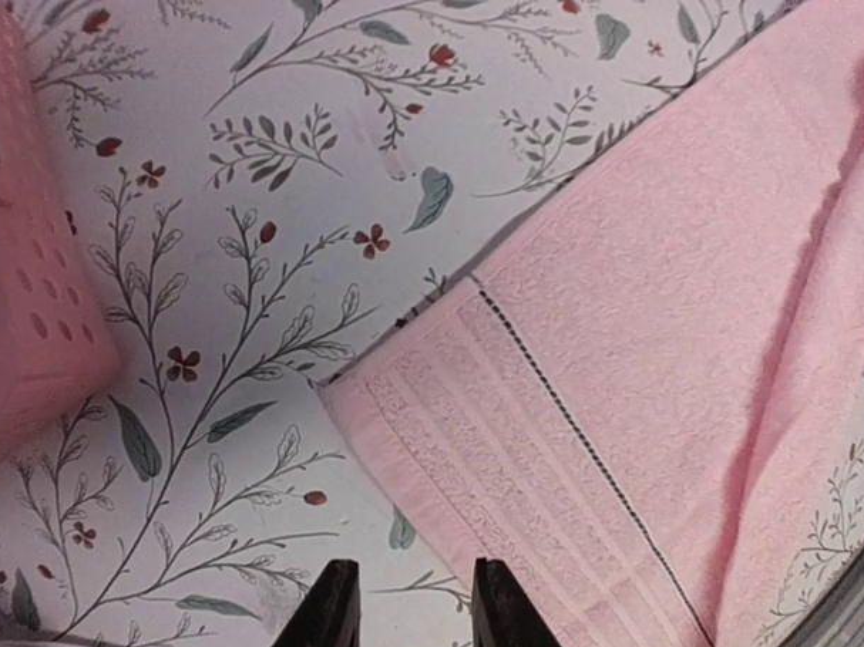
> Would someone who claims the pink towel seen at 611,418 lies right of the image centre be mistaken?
no
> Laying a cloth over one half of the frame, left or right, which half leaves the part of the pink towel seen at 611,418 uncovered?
left
